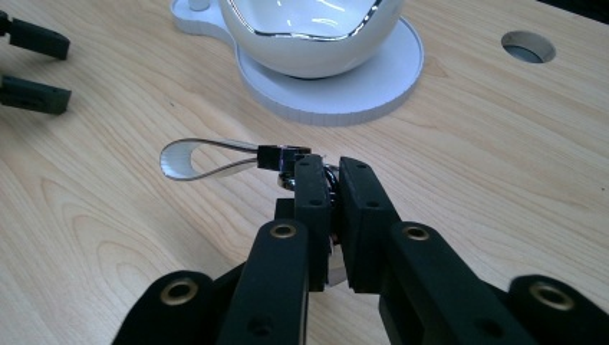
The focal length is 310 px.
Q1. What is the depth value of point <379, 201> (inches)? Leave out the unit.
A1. 3.2

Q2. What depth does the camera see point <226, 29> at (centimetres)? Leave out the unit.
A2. 29.8

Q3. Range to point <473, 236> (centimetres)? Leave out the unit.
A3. 20.3

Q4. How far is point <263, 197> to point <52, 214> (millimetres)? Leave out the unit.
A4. 145

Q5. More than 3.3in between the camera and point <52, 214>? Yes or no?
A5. yes

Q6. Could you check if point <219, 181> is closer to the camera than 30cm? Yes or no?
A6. yes

